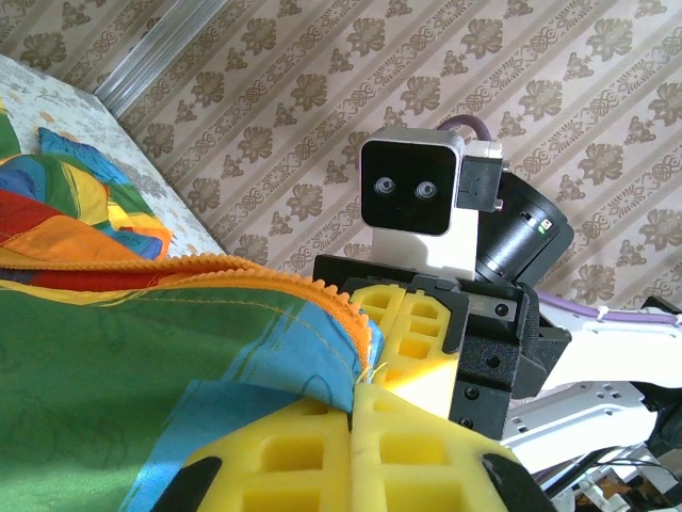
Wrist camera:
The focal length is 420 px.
The spot at x=502, y=354 lies at roughly 18.4 cm from the camera.
Between the spot at x=129, y=233 and the spot at x=582, y=372, the distance is 48.2 cm.
The camera is separated from the spot at x=129, y=233 by 47.8 cm.
The photo places the spot at x=494, y=144 at a depth of 19.6 cm.
